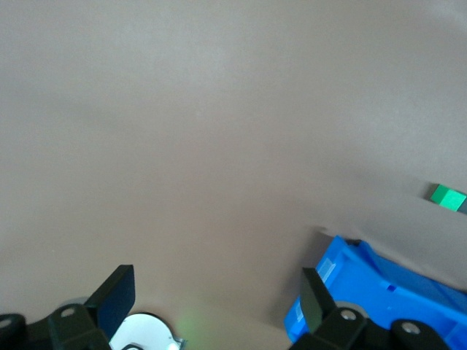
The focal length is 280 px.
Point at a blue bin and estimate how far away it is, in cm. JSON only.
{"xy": [359, 277], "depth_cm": 59.4}
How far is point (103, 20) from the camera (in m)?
0.52
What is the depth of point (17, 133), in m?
0.60
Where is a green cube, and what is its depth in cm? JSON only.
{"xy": [446, 197], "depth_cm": 51.4}
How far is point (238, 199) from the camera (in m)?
0.58
